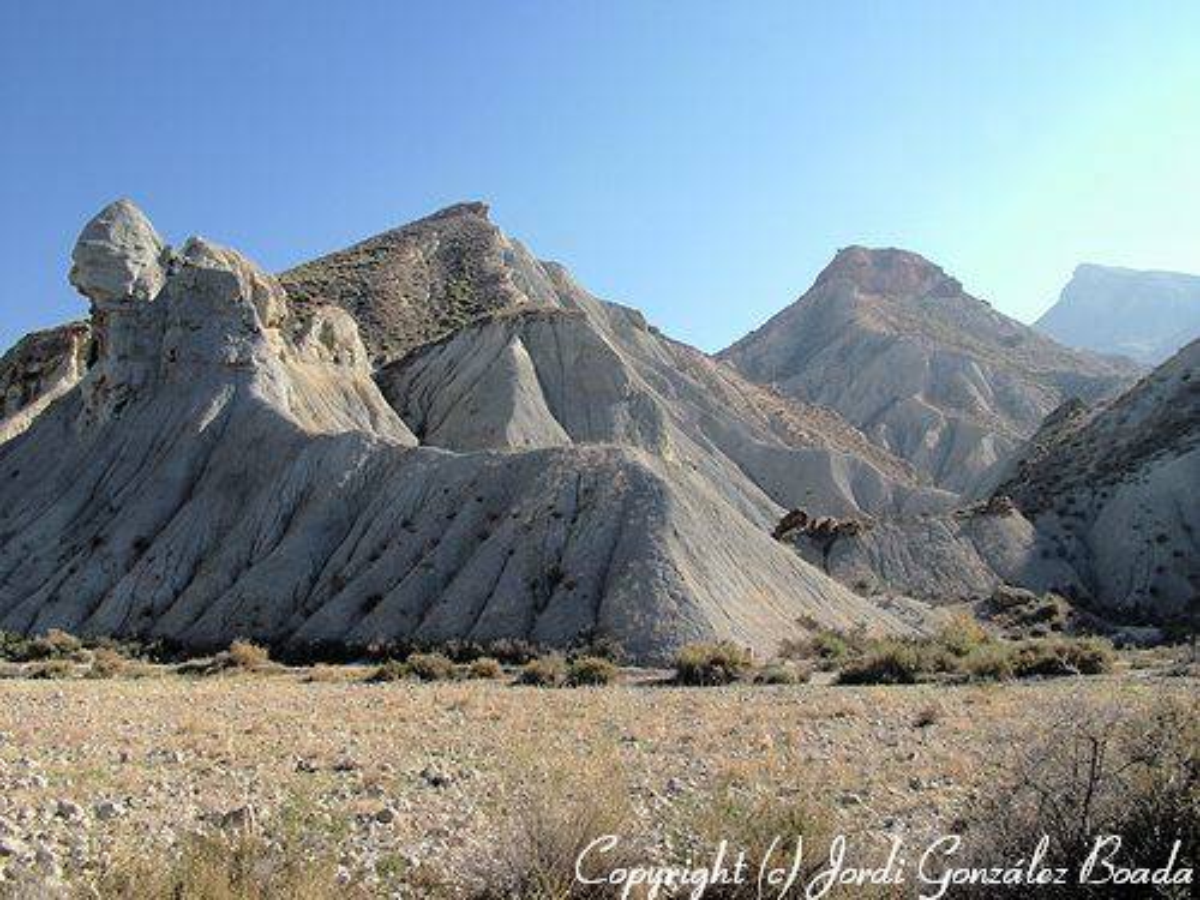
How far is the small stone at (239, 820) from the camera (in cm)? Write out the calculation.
Endpoints: (220, 819), (258, 818)
Physical size ≈ 31.1 cm
Apparent size = √((258 − 220)² + (819 − 818)²) = 38 px
Focal length ≈ 1110 px
Depth = focal length × physical size ÷ apparent size = 1110 × 31.1 ÷ 38 = 908.4 cm
